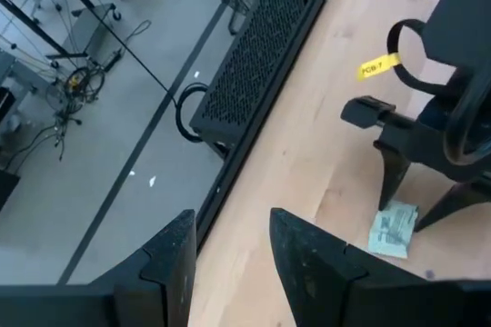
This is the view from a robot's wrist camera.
Going 7 cm along the direction the fingers point: short of the paper at (x=392, y=230) still?
=> Yes
How far to the left or right of where the gripper is pointing is the paper at (x=392, y=230)?
=> Right: 18.0 cm
